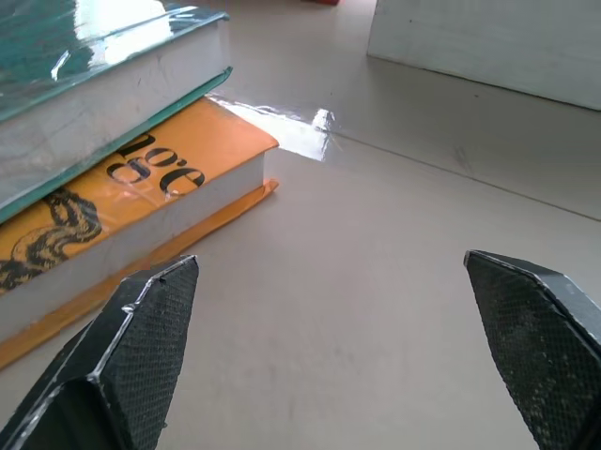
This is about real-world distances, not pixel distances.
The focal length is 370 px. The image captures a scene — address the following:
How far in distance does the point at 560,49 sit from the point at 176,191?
27.4cm

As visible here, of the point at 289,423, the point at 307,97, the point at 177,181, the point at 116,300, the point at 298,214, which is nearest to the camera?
the point at 116,300

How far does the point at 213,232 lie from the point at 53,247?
68 mm

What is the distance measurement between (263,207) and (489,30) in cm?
21.5

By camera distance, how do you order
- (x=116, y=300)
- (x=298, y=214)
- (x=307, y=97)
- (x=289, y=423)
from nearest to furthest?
1. (x=116, y=300)
2. (x=289, y=423)
3. (x=298, y=214)
4. (x=307, y=97)

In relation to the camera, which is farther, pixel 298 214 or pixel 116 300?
pixel 298 214

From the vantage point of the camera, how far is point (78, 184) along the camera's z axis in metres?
0.15

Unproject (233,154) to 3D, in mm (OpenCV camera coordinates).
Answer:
(-28, -32, 167)

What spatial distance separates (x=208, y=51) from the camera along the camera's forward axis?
0.619ft

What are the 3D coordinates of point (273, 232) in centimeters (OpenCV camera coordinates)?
(-1.0, 0.4, 17.5)

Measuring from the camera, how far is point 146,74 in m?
0.16

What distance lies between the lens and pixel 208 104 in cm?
19.4

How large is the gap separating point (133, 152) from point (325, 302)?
0.11m

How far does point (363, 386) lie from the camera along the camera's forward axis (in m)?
0.13

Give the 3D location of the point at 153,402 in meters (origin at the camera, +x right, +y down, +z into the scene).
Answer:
(-0.027, 0.034, 0.070)

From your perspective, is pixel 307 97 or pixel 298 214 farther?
pixel 307 97

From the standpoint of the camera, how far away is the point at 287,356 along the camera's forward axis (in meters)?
0.13

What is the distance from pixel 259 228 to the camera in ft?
0.58

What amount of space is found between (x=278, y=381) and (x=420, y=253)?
85 millimetres

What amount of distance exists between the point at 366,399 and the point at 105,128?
14.5 cm

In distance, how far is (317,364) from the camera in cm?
13.3

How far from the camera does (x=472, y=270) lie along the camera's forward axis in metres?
0.10

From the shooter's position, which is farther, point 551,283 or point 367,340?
point 367,340
